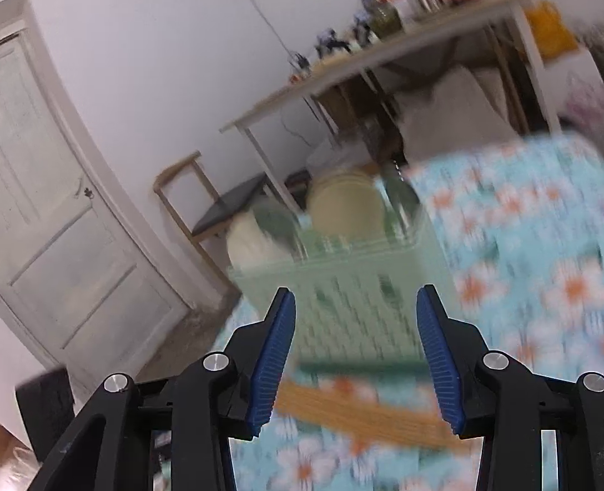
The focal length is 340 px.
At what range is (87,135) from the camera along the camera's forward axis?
1382 millimetres

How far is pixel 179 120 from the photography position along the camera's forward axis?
1.73 m

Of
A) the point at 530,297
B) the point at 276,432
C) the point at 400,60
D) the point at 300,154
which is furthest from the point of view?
the point at 300,154

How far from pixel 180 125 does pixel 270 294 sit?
173.0cm

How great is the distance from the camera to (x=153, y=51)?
5.269 feet

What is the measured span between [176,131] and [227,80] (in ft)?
1.80

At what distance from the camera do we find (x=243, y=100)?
2.07 m

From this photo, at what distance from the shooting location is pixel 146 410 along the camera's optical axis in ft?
0.24

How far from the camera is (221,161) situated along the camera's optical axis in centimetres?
191.5

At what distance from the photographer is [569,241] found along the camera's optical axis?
0.26m

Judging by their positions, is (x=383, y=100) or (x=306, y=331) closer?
(x=306, y=331)

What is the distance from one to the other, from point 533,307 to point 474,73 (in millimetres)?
1399

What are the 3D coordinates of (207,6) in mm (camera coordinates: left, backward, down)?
(724, -1876, -1594)

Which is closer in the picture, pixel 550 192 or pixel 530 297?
pixel 530 297

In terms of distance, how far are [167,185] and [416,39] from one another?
1.36m

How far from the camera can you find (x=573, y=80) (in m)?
1.01

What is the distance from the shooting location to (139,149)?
1.56 metres

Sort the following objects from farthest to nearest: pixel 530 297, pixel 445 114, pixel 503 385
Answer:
pixel 445 114 → pixel 530 297 → pixel 503 385

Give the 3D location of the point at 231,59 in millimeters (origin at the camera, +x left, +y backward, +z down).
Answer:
(518, -2021, -1221)

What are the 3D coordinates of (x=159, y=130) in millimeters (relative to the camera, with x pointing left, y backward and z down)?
(782, -1648, -584)

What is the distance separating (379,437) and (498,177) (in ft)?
1.14

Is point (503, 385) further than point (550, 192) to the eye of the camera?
No

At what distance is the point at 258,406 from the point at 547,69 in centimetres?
175.9
